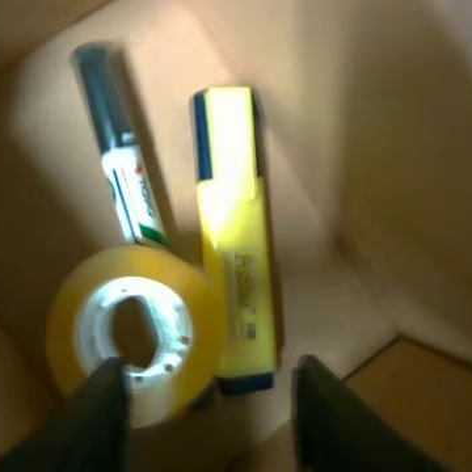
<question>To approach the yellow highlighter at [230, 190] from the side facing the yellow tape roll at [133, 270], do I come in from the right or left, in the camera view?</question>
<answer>left</answer>
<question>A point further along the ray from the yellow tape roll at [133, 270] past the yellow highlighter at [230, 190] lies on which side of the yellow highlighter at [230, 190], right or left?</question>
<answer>right</answer>
